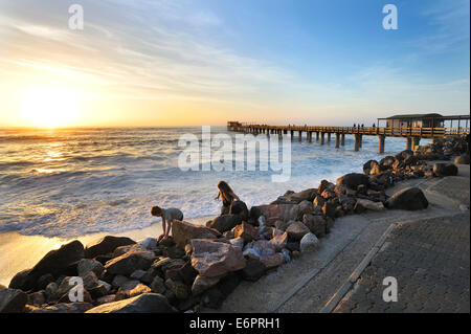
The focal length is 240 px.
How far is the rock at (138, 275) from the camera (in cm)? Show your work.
Edge pixels: (130, 274), (146, 274)
True size ≈ 35.2 cm
Size in pixels = 146 − 130 = 16 px
Distance from the camera = focal length × true size ÷ size in pixels = 240 × 35.2 ÷ 16 = 528.0 cm
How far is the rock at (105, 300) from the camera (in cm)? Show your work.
Edge pixels: (95, 301), (116, 296)
True size ≈ 40.6 cm
Size in pixels = √((116 − 95)² + (301 − 296)²) = 22 px
Distance from the camera = focal length × true size ÷ size in pixels = 240 × 40.6 ÷ 22 = 442.9 cm
